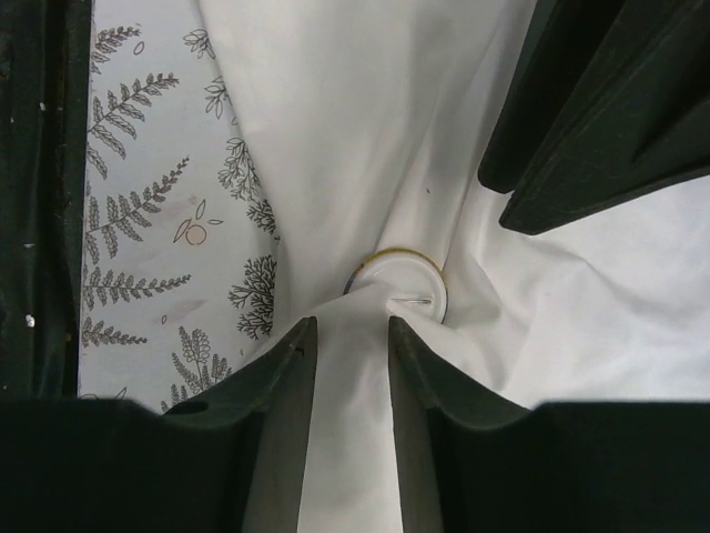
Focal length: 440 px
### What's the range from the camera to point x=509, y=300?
Approx. 7.2 inches.

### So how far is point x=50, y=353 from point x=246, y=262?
Approx. 3.0 inches.

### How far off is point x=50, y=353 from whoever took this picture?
Approx. 6.1 inches.

